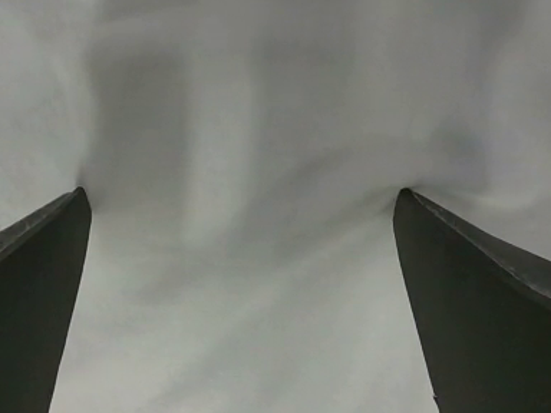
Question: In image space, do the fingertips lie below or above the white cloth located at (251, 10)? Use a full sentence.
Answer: In the photo, the fingertips are below the white cloth located at (251, 10).

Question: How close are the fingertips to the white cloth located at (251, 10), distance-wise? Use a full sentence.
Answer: Measured at the fingertips, my distance to the white cloth is 0.052 m.

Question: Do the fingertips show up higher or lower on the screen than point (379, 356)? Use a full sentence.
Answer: The fingertips are higher in the image.

